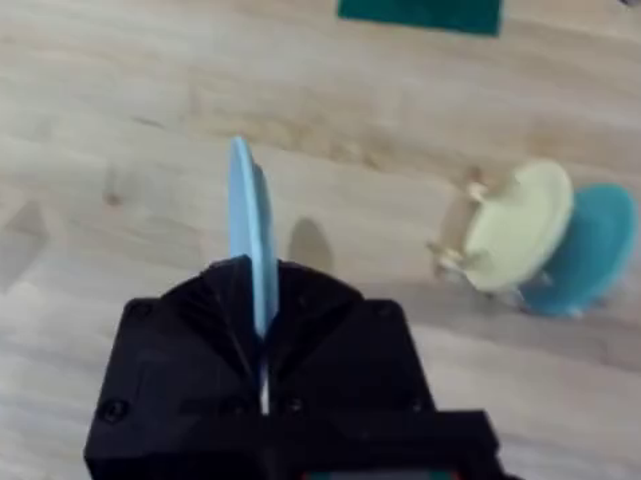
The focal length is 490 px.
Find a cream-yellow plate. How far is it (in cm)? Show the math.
Pixel: (518, 225)
Endpoints: (474, 284), (562, 167)
Size in the image = √((562 - 474)² + (284 - 167)²) = 146 px
Real size ≈ 11.1 cm
Depth = focal length · real size / size in the image = 490 · 11.1 / 146 = 37.3 cm
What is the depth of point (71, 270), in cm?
47.2
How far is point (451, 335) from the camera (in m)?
0.45
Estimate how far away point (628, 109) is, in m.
0.47
